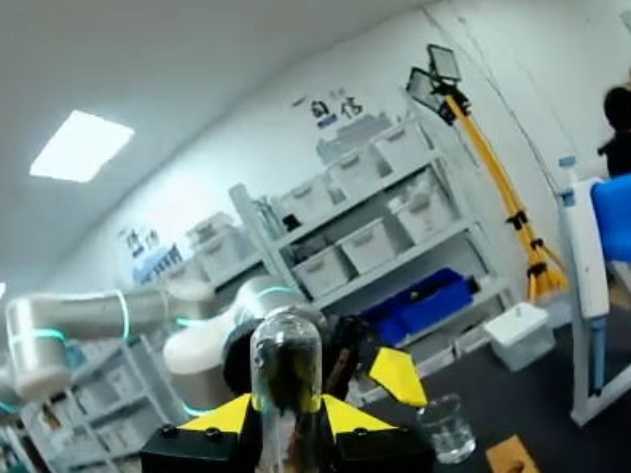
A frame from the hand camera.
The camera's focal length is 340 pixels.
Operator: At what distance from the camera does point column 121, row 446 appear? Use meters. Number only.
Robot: 2.253
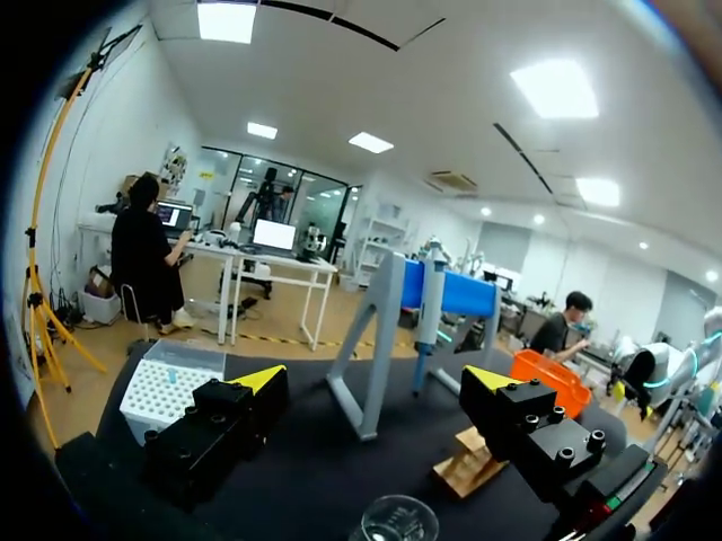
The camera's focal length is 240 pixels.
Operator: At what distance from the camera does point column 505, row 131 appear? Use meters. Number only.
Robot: 1.898
